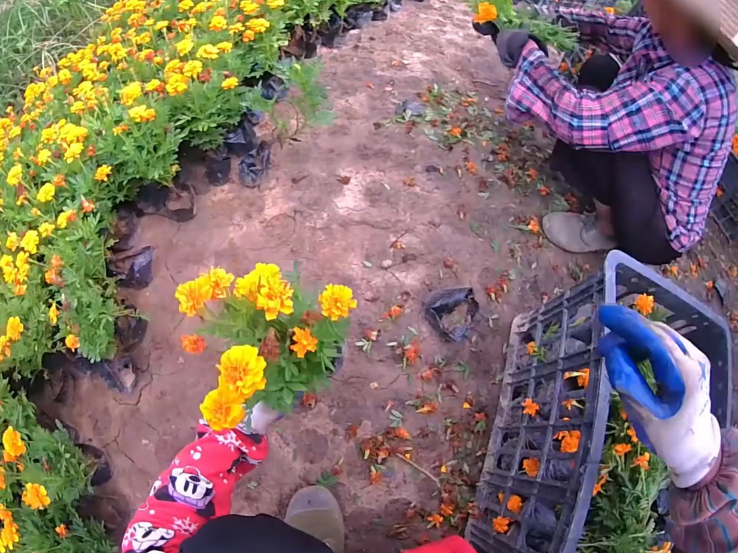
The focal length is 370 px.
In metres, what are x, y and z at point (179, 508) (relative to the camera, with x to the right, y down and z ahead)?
(-0.200, 0.237, 0.287)

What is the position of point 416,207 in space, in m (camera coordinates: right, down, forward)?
(0.096, -0.143, 0.737)

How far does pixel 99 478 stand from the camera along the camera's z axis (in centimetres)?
43.1

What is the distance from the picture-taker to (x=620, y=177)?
587mm

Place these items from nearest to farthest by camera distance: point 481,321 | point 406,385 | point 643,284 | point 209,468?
point 209,468 → point 643,284 → point 406,385 → point 481,321

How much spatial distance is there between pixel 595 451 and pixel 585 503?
0.058 m

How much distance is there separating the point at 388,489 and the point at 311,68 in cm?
68.4

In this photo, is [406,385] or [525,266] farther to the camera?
[525,266]

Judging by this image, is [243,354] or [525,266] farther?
[525,266]

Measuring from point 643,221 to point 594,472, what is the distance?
22.90 inches

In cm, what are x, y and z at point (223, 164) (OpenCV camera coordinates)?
(-29.9, -23.9, 69.4)

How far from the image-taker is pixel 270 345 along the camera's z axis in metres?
0.274

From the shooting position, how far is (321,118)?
0.622 m

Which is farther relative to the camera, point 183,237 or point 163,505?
point 183,237

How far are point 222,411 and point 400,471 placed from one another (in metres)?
0.390

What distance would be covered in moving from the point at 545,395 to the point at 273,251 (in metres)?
0.525

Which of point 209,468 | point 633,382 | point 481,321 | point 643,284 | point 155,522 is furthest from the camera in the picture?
point 481,321

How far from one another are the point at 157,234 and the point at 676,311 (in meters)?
0.997

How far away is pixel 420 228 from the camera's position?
71.8cm

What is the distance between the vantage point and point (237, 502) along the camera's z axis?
0.480 m

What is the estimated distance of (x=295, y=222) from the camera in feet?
2.305

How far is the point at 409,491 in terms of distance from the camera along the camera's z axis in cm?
51.0

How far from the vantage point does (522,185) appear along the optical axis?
2.622 feet
